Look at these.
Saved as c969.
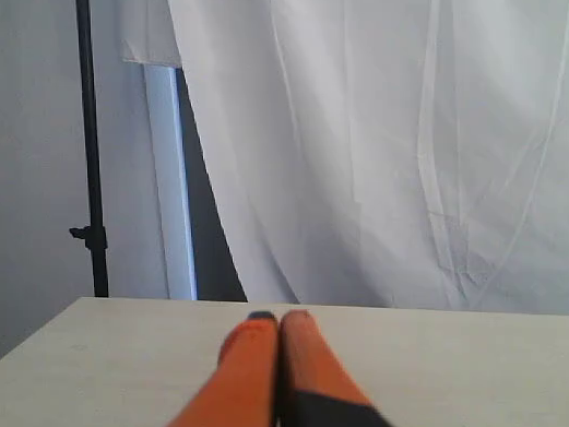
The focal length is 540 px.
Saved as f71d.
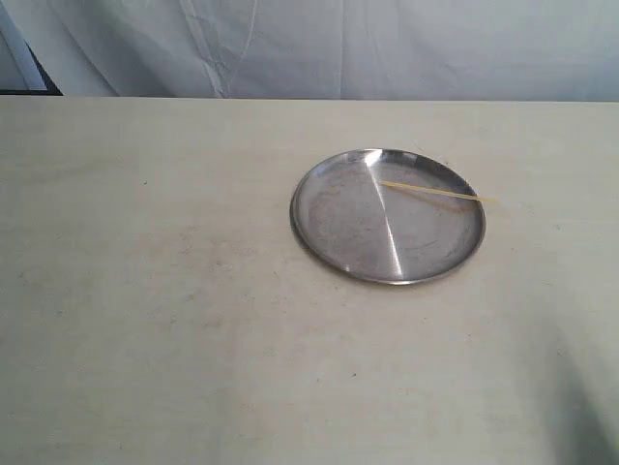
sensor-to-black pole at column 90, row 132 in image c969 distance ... 75 centimetres
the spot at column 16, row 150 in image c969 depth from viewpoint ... 102 centimetres
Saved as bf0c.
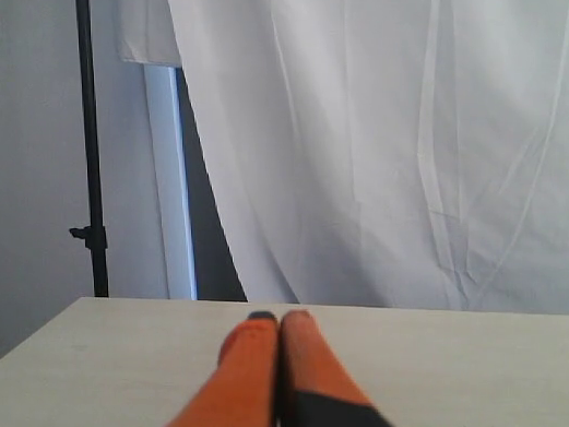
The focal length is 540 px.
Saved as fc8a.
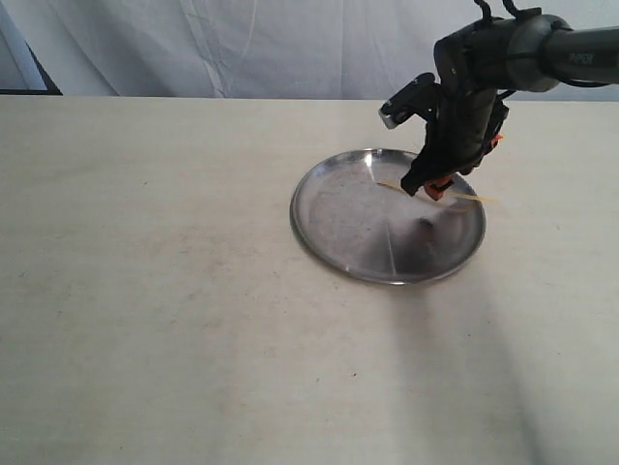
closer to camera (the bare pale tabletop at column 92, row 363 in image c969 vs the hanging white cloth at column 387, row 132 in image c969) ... The bare pale tabletop
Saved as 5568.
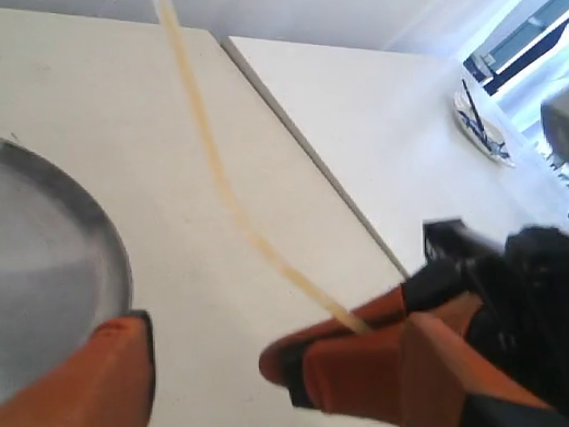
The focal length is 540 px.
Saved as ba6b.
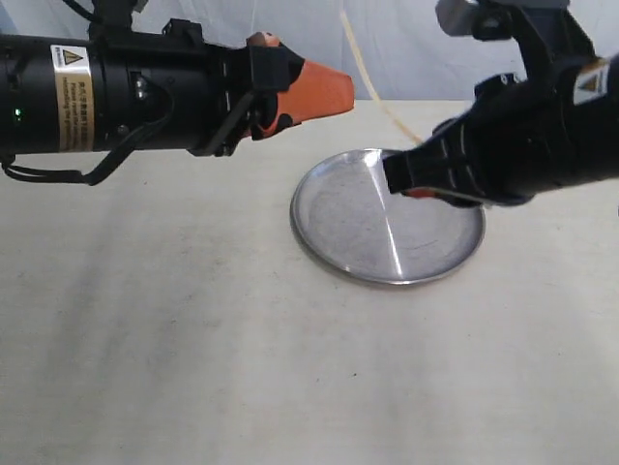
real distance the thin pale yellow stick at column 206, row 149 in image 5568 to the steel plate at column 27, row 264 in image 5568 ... 31 centimetres
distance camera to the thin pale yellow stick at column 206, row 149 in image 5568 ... 69 centimetres
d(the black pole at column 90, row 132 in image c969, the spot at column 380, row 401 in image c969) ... 53 centimetres
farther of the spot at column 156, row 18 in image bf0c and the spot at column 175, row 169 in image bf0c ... The spot at column 175, row 169 in image bf0c
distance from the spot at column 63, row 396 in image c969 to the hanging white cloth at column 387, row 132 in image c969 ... 49 centimetres
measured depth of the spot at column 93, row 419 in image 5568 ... 8 centimetres
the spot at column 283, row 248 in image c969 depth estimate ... 83 centimetres
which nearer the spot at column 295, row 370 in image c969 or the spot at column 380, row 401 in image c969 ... The spot at column 295, row 370 in image c969
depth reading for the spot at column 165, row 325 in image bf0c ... 63 centimetres
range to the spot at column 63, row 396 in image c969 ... 50 centimetres
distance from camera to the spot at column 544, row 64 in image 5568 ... 362 centimetres
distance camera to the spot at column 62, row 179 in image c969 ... 102 centimetres
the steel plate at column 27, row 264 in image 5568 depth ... 42 centimetres
